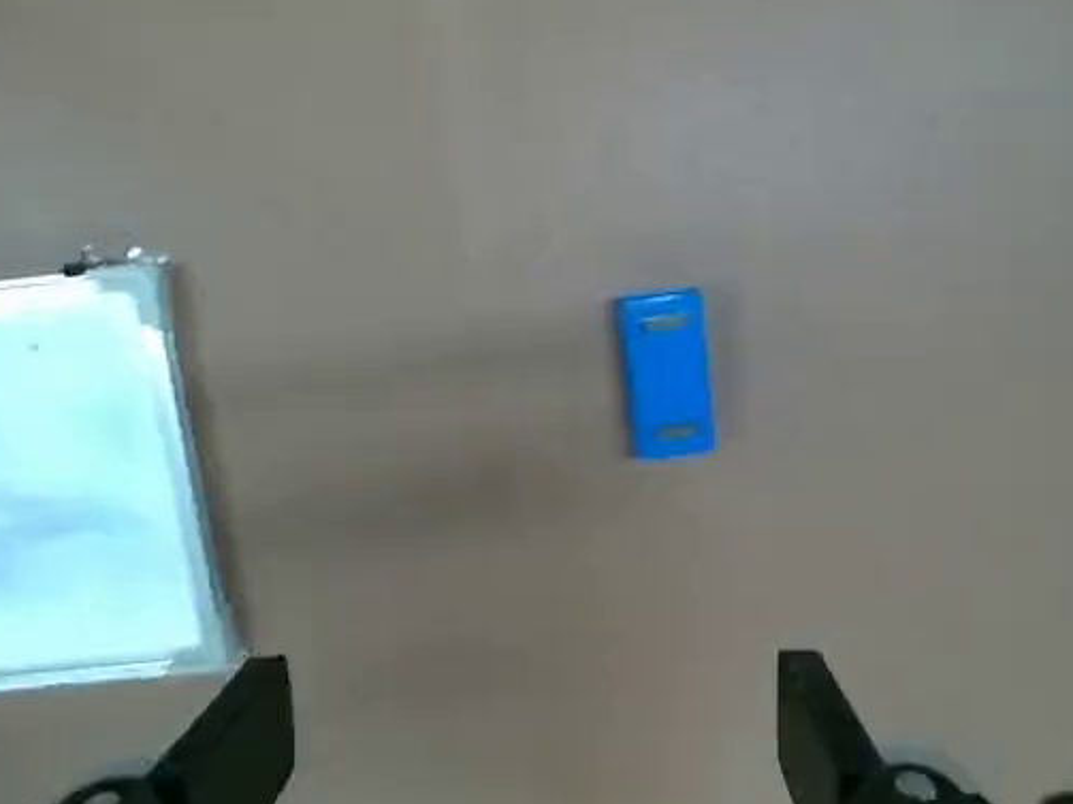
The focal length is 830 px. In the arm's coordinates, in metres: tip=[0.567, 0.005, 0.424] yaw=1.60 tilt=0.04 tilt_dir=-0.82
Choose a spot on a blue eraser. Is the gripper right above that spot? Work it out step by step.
Blue eraser: at (662, 333)
Going straight down, the gripper lands at: (595, 362)
Offset right in the image ≈ 0.044 m
Offset up in the image ≈ 0.023 m
Image right, in the arm's axes = (cos(yaw), sin(yaw)) = (cos(1.60), sin(1.60)) = (-0.029, 1.000)
Image up, in the arm's axes = (-sin(yaw), cos(yaw)) = (-1.000, -0.029)
Move = offset right × image right + offset up × image up = 0.044 × (-0.029, 1.000) + 0.023 × (-1.000, -0.029) = (-0.024, 0.043) m
Target = tip + move = (0.567, 0.005) + (-0.024, 0.043) = (0.543, 0.048) m
Distance to move = √((-0.024)² + 0.043²) = 0.049 m
Lined up (within 0.02 m)? 0.049 ≥ 0.02, so no
